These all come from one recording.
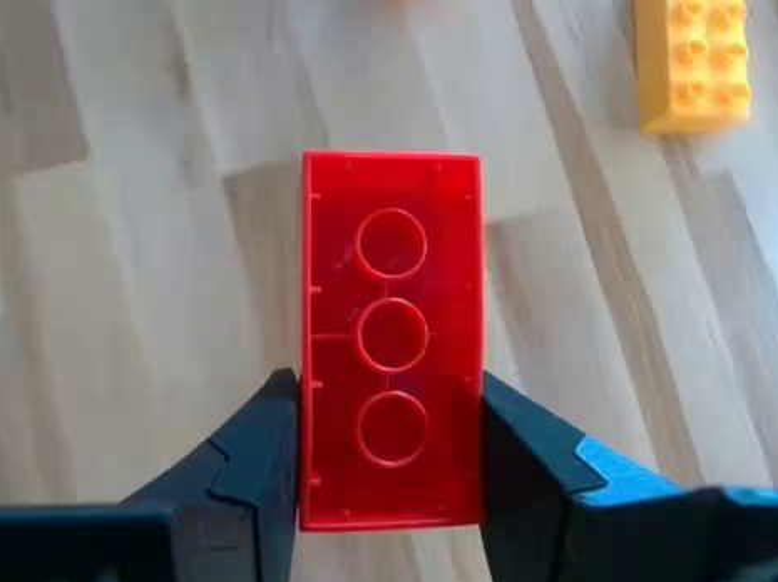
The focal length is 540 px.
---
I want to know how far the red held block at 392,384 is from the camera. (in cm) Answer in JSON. {"result_cm": 9.2}
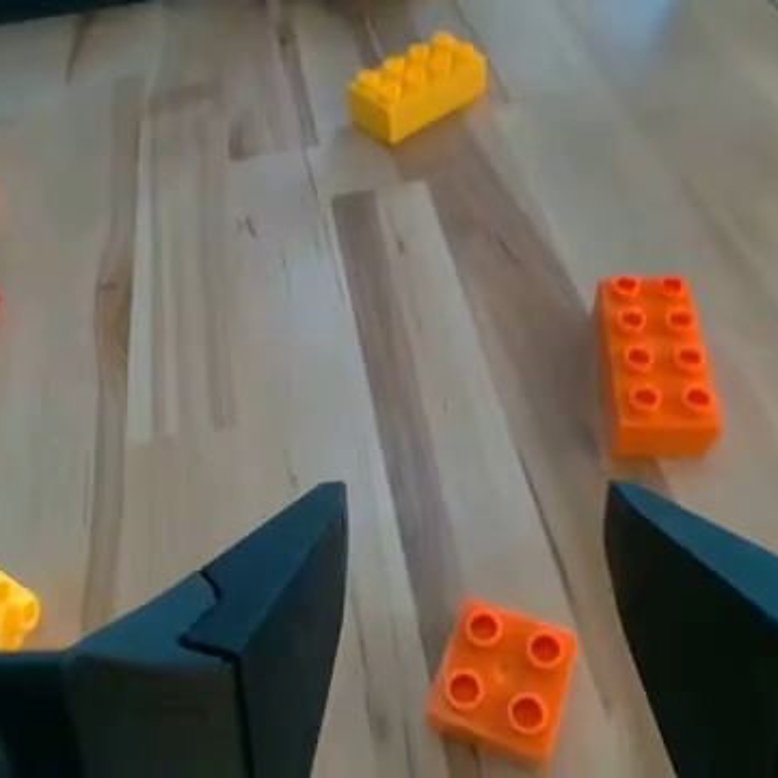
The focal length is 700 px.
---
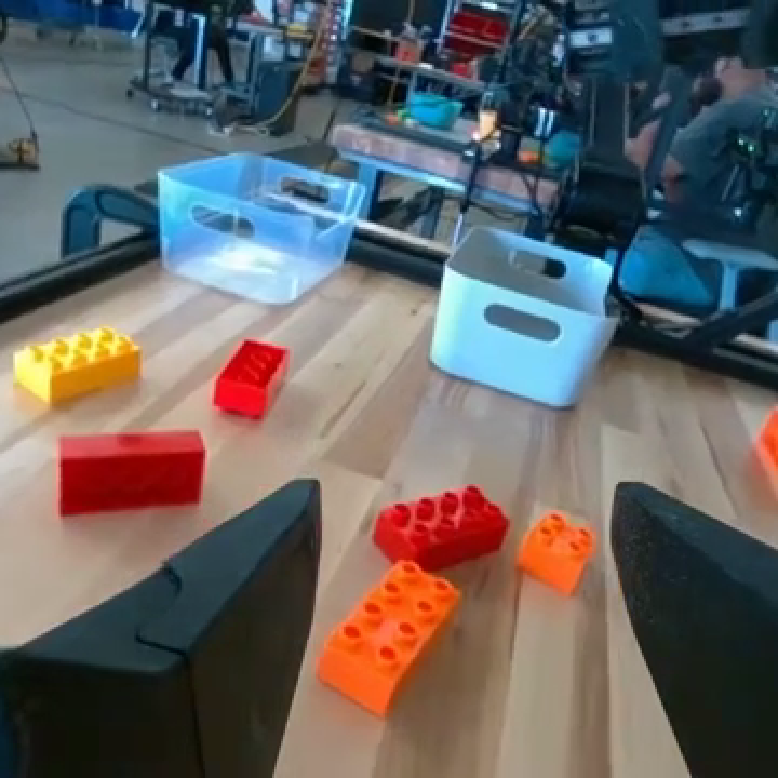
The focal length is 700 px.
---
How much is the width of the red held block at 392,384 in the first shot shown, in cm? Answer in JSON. {"result_cm": 3.0}
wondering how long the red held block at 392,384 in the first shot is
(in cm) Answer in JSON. {"result_cm": 6.3}
